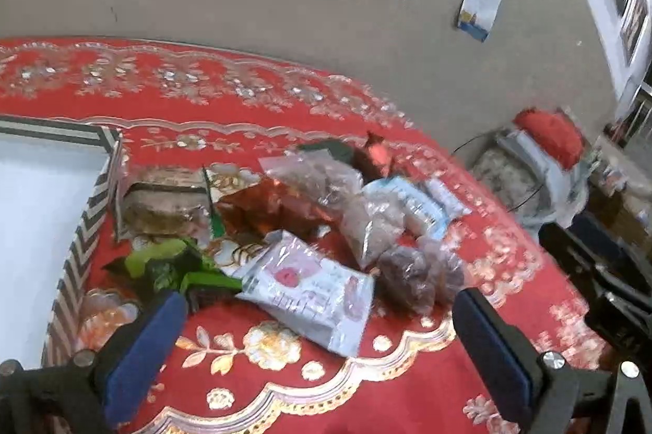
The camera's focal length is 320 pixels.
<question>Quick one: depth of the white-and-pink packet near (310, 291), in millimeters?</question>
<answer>Roughly 172 mm.</answer>
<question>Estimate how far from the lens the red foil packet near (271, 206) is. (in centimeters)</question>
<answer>Roughly 19.8 cm.</answer>
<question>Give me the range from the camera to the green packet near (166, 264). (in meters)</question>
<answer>Somewhere near 0.129 m.</answer>
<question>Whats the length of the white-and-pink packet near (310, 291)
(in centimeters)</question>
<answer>About 7.5 cm.</answer>
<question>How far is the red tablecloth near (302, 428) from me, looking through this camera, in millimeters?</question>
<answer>Roughly 122 mm.</answer>
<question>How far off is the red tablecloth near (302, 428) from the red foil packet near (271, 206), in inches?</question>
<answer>Roughly 5.1 in in a straight line.</answer>
